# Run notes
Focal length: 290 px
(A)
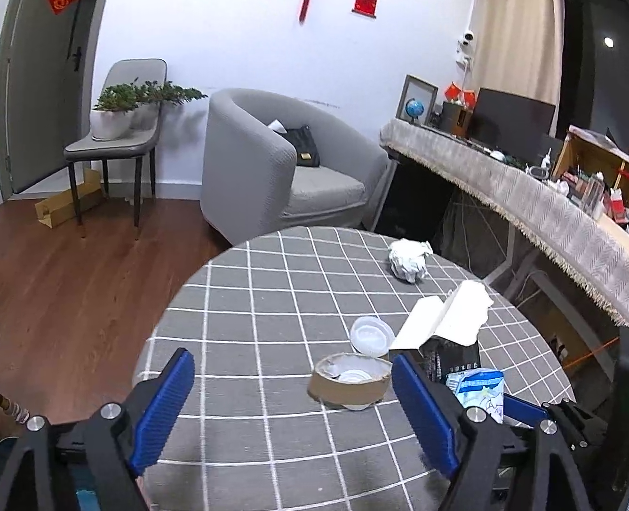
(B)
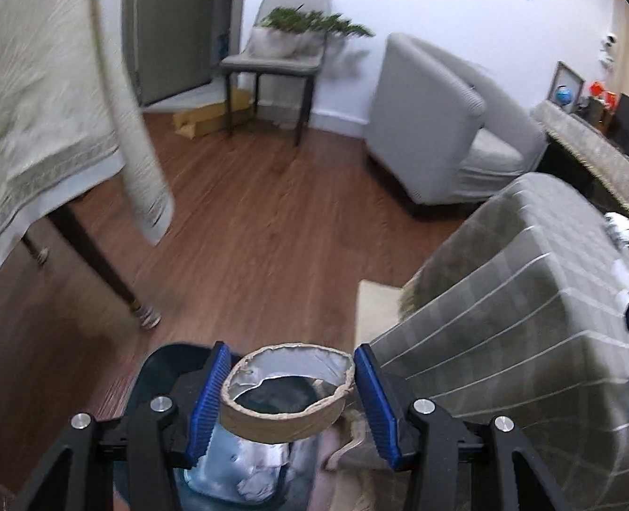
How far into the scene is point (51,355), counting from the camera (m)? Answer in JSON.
{"result_m": 0.469}

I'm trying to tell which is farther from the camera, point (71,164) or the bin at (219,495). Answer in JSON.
{"result": "bin at (219,495)"}

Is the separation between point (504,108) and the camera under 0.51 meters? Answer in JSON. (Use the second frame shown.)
{"result": false}

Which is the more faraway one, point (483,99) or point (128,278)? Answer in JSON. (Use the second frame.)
{"result": "point (483,99)"}

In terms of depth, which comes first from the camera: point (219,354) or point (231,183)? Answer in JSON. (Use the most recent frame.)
{"result": "point (219,354)"}

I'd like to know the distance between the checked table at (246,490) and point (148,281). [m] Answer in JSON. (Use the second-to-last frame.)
{"result_m": 1.007}

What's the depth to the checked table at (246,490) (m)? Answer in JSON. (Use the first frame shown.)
{"result_m": 0.119}

